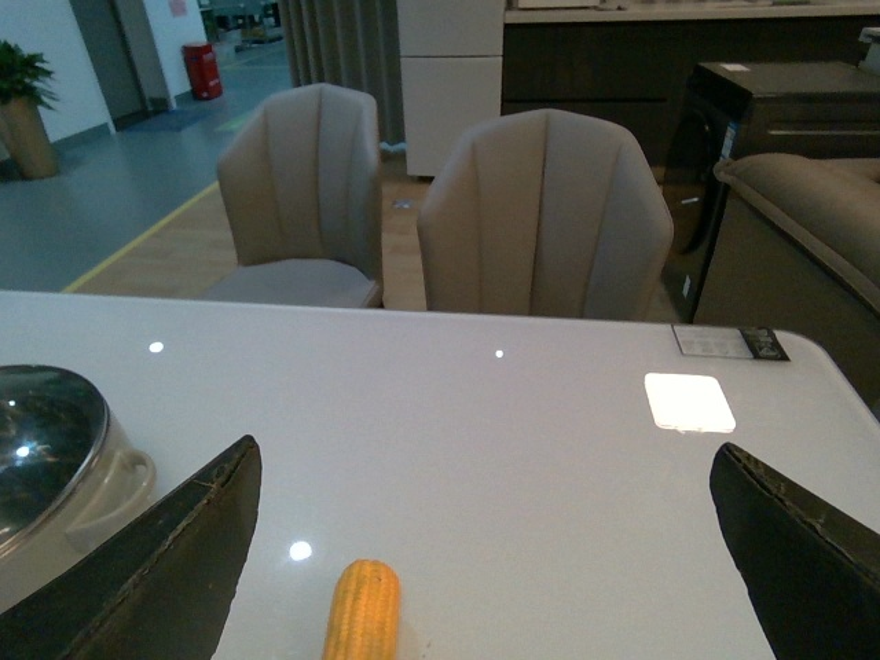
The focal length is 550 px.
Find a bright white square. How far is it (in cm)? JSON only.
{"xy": [685, 402], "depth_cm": 65.5}
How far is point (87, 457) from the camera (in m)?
0.39
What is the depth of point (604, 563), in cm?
47.0
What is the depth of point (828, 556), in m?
0.07
